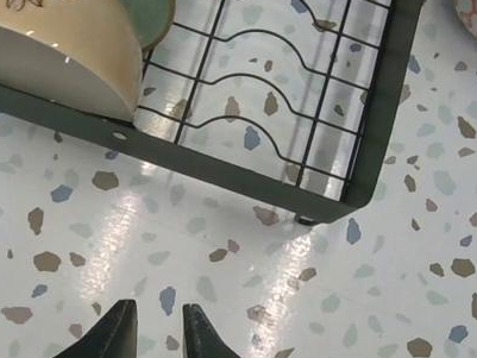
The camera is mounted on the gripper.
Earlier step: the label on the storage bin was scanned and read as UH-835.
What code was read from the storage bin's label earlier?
The storage bin's label was read as UH-835.
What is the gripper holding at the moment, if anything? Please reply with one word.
Nothing
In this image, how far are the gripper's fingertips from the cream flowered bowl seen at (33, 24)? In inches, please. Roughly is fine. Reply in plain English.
Close to 6 inches.
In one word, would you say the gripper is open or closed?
Open
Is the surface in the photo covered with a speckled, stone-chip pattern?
Yes, it is.
